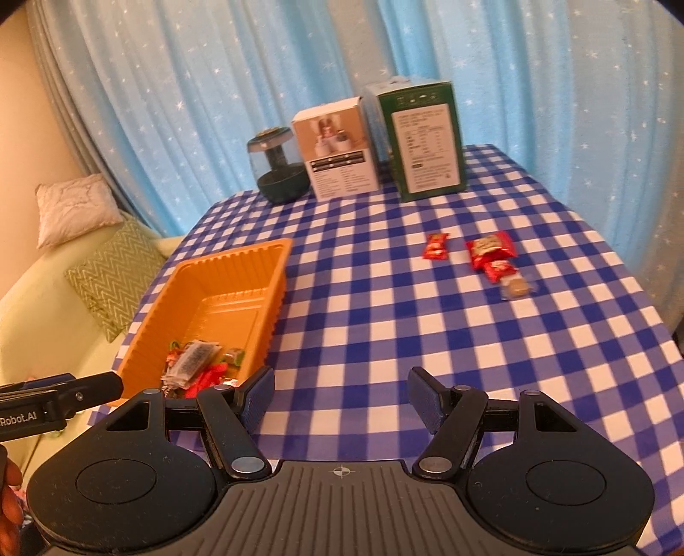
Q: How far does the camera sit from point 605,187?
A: About 62.2 cm.
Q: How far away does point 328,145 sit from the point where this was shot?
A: About 56.7 cm.
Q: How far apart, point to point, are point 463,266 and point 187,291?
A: About 41.7 cm.
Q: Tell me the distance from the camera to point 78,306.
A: About 102.1 cm.
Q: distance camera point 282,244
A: About 43.5 cm.
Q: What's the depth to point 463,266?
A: About 39.8 cm.
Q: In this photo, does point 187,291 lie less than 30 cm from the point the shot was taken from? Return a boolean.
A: False
